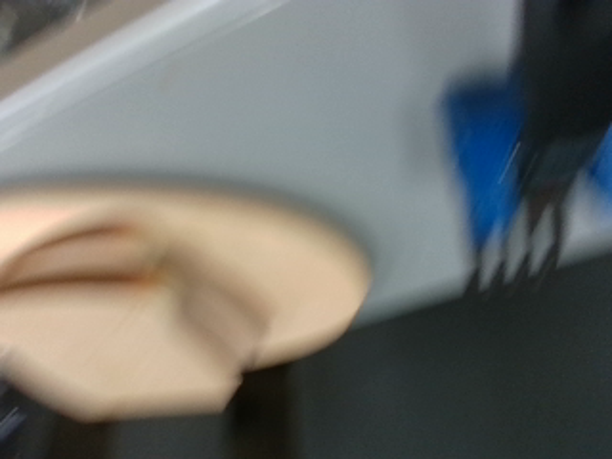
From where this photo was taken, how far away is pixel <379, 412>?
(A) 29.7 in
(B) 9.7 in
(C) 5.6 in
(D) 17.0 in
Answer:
D
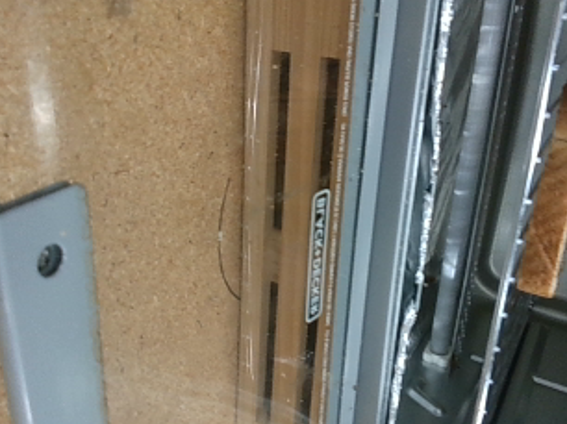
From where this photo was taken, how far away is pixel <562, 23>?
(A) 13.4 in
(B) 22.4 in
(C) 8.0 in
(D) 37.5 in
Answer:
C
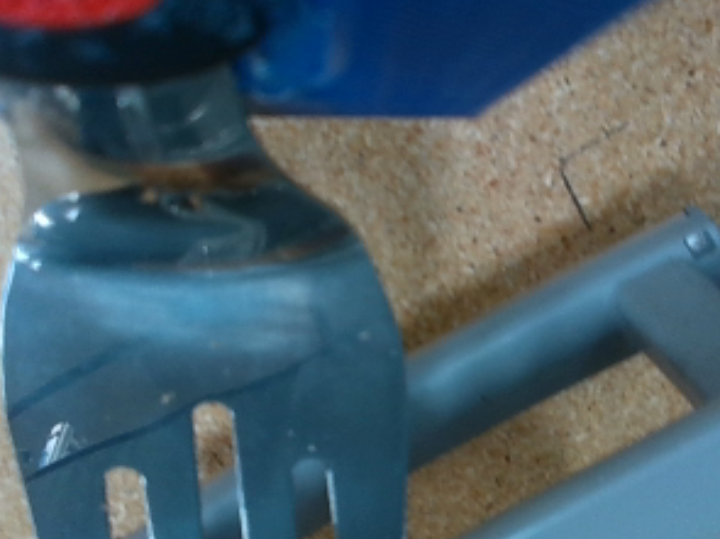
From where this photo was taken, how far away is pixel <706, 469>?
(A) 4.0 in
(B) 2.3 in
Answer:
A
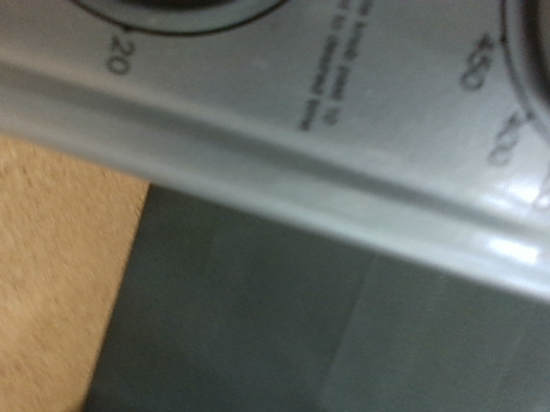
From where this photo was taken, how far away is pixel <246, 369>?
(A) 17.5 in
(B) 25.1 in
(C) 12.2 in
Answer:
A
